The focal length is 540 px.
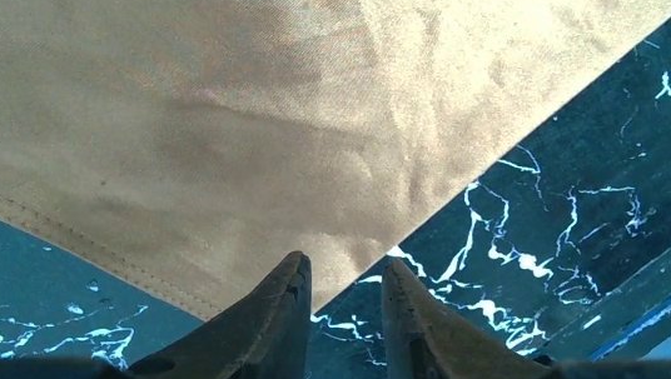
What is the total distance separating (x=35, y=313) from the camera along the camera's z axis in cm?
18.5

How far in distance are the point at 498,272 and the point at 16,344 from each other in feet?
0.680

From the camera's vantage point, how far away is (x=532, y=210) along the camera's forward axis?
0.798 feet

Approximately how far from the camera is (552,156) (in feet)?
0.734

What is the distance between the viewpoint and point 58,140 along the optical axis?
0.149 m

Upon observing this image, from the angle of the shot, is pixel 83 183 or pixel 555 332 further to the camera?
pixel 555 332

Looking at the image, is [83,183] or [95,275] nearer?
[83,183]

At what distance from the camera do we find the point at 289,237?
20.1 cm

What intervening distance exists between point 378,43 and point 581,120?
103mm

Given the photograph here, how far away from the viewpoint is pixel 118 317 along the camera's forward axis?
199 millimetres

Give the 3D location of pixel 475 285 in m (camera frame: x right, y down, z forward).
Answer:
(0.069, 0.048, 0.266)

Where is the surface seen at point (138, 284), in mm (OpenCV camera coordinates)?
(-69, 34, 192)

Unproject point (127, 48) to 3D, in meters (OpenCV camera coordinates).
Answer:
(-0.053, -0.036, 0.140)

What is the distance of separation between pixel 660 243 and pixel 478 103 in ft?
0.628

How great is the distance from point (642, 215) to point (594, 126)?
3.47 inches

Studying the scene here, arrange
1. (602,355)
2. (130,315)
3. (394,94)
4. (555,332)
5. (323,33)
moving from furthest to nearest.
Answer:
(602,355) → (555,332) → (130,315) → (394,94) → (323,33)

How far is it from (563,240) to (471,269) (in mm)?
53

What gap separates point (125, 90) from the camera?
5.78 inches

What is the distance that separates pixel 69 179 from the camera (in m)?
0.157

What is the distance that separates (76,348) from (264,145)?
0.355 feet

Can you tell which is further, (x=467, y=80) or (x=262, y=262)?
(x=262, y=262)

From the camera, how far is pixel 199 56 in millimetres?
148

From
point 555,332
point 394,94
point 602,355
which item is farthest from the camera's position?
point 602,355
